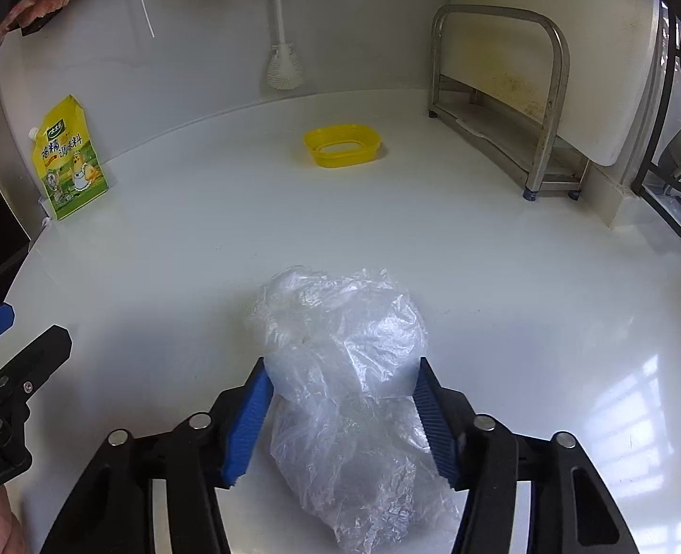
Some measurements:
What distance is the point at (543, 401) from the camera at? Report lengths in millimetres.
109 mm, roughly.
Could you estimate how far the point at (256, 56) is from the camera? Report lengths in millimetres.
Maybe 275 mm.
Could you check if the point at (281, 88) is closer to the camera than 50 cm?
Yes
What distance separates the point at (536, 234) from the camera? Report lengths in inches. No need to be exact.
About 7 in.
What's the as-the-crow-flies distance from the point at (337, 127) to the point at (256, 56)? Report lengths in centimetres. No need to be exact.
Looks like 15 cm.
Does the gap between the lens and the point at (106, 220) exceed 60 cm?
No
